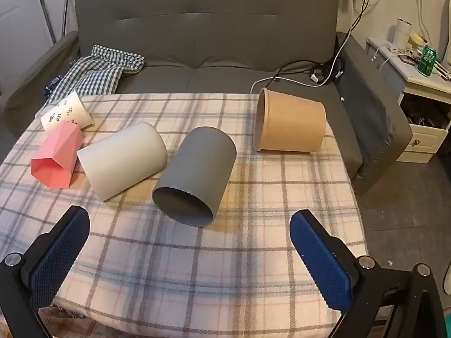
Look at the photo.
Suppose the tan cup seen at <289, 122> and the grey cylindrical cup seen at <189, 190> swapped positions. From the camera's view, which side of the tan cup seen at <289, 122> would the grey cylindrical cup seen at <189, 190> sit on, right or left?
right
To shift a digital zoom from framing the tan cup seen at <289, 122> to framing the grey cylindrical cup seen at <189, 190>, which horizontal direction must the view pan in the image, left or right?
left
